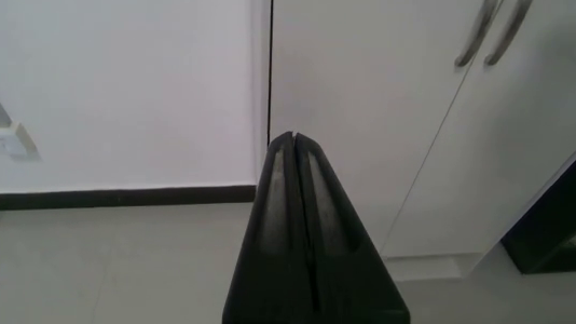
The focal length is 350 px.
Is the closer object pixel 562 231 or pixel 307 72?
pixel 307 72

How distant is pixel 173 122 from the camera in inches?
27.60

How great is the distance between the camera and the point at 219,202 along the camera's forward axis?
0.883 m

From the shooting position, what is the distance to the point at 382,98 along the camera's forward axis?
0.411 meters

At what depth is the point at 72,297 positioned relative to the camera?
0.710 metres

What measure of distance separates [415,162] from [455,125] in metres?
0.072

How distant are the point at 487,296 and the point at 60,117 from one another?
3.211 feet

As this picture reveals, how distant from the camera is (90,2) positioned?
0.526 metres

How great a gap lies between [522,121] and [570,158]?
139 mm

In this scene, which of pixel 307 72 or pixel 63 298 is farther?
pixel 63 298

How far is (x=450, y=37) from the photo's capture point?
36.8 cm

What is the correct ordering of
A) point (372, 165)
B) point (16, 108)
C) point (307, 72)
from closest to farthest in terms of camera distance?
point (307, 72) → point (372, 165) → point (16, 108)

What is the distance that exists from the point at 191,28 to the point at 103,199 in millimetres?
493

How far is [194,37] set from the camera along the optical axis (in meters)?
0.585

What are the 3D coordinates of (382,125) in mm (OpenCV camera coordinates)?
(115, -45, 443)

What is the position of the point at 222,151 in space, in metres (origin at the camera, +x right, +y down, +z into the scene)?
(-0.147, -0.023, 0.774)

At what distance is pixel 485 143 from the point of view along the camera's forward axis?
1.623 feet

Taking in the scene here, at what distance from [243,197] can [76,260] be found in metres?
0.407

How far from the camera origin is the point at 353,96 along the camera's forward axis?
0.401 metres

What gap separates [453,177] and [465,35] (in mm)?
240

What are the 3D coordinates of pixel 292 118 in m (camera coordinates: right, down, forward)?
(0.004, -0.050, 0.409)

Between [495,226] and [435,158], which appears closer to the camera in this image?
[435,158]

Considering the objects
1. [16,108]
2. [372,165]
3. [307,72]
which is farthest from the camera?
[16,108]
